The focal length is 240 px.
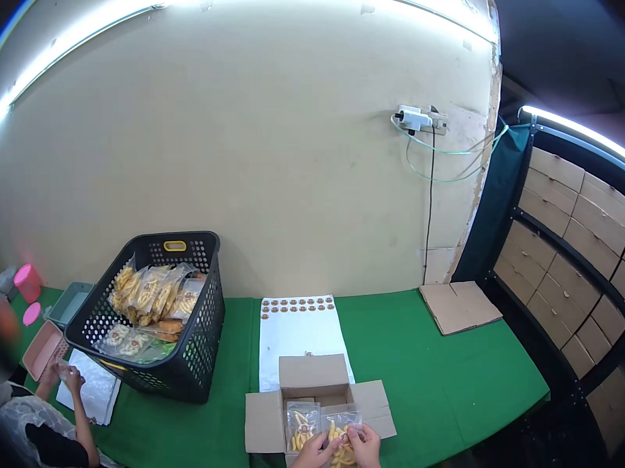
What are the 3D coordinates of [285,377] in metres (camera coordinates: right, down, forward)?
(-0.077, 0.396, 0.570)

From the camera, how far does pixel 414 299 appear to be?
1048 millimetres

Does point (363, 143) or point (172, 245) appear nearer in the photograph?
point (363, 143)

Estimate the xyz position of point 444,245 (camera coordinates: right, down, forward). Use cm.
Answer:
(63.4, 5.4, 102.4)

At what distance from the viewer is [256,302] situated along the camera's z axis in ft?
3.281

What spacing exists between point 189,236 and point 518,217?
59.07 inches

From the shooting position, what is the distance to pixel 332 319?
36.72 inches

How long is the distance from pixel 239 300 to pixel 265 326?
0.178m

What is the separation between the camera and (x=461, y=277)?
1.126 meters

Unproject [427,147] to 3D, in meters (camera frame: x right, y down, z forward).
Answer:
(0.395, -0.300, 0.721)

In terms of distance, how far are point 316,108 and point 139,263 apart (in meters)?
0.901

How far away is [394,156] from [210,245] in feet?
2.395

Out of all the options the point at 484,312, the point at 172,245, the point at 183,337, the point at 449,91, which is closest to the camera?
the point at 183,337

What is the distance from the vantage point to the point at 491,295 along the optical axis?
1.001m

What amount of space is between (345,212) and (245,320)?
1.897 ft

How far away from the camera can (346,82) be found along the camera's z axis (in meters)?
0.677

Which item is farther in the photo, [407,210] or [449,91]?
[407,210]

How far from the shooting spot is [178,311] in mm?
644

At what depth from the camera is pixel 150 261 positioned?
83.0cm

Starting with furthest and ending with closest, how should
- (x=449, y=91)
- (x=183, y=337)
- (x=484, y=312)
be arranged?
(x=484, y=312) > (x=449, y=91) > (x=183, y=337)

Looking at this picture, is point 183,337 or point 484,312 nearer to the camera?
point 183,337

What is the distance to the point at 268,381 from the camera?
2.205ft

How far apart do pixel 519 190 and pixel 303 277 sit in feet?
3.673
